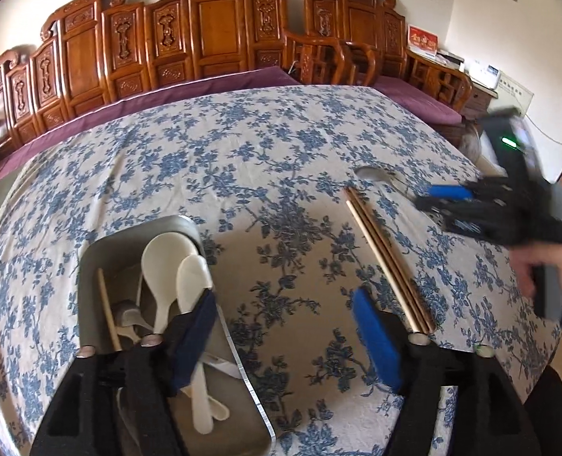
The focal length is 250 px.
Q: How far away does the surface at (352, 390) sit from the point where this was shot? Answer in a sentence.
A: From where the picture was taken, the surface at (352, 390) is about 16.2 centimetres away.
Q: Which is closer to the camera if you compare the surface at (434, 97) and the surface at (155, 327)? Answer in a sentence.
A: Between the surface at (434, 97) and the surface at (155, 327), the one more in the foreground is the surface at (155, 327).
Q: Estimate the camera's range to the surface at (399, 218). Answer in a sentence.
A: The surface at (399, 218) has a depth from the camera of 28.5 centimetres.
Q: Out of the surface at (184, 337) and the surface at (237, 137), which is closer in? Answer in a sentence.
A: Looking at the surface at (184, 337) and the surface at (237, 137), what sits nearer the lens is the surface at (184, 337).
Q: Find the distance between the surface at (276, 295) and the camera. Answer in a sentence.
A: The distance from the camera to the surface at (276, 295) is 21.6 centimetres.
Q: distance the surface at (184, 337) and the surface at (352, 390)
Answer in a sentence.
A: The surface at (352, 390) lies at a distance from the surface at (184, 337) of about 15.4 centimetres.
